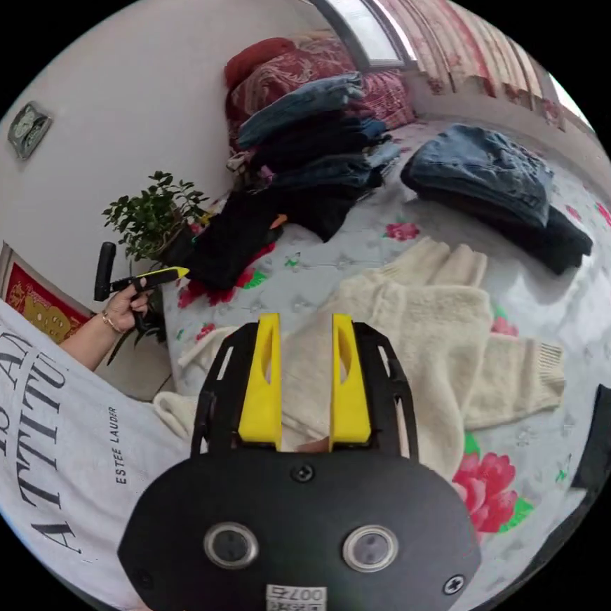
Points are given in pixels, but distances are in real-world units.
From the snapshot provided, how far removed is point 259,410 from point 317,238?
48.5 cm

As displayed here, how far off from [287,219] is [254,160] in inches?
8.10

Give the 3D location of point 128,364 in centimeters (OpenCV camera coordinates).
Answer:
(-153.3, 48.7, 122.3)

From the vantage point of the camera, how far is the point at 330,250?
1.499 feet

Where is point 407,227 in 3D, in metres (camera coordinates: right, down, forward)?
(0.234, -0.179, 0.403)

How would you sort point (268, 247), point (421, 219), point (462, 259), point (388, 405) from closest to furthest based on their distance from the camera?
point (388, 405), point (462, 259), point (421, 219), point (268, 247)

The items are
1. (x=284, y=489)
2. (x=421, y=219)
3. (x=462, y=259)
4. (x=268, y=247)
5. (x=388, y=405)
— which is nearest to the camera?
(x=284, y=489)

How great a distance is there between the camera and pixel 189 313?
0.555 m

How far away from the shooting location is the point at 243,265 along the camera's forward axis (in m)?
0.501

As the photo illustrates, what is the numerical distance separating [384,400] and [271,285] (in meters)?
0.427

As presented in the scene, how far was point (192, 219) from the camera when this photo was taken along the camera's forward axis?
0.698 m

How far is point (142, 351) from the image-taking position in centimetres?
127.8

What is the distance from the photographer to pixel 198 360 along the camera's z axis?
412 mm

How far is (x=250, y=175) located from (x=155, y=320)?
1.037 meters

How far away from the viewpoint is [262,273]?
0.508 meters

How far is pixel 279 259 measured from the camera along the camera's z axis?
20.14 inches

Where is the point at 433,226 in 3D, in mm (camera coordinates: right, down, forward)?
(290, -181, 375)

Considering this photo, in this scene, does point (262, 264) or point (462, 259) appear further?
point (262, 264)

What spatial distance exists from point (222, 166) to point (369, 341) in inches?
51.58

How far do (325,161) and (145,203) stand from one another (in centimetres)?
64.1

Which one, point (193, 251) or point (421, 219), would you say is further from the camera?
point (193, 251)

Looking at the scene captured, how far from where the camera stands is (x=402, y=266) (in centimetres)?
33.7

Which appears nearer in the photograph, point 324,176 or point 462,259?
point 462,259
